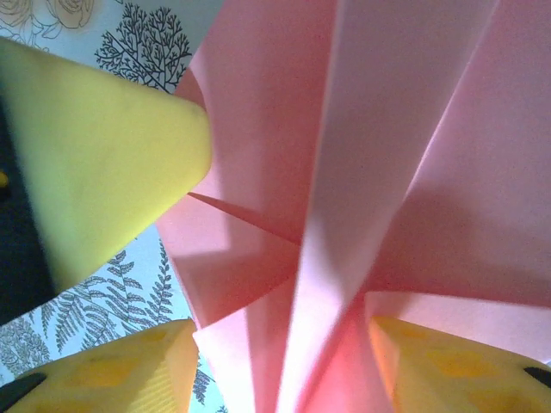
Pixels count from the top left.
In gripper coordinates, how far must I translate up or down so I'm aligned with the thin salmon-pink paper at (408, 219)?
3.2 centimeters up.

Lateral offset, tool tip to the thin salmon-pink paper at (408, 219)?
3.3 centimeters right.

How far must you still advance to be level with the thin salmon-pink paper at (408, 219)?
0.8 centimeters.

